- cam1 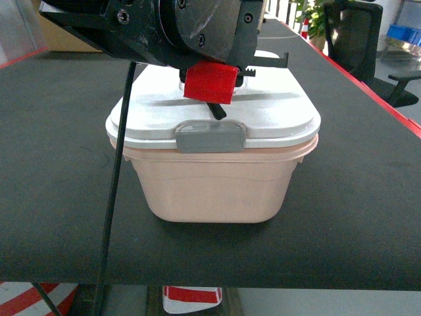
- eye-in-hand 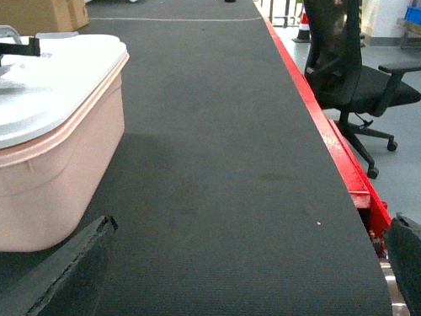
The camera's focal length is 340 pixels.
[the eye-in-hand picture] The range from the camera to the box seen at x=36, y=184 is 0.302 meters.
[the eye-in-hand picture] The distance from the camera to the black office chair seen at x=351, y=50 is 1.526 meters.
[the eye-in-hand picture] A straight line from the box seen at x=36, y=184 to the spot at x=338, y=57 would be 1.618 meters long.
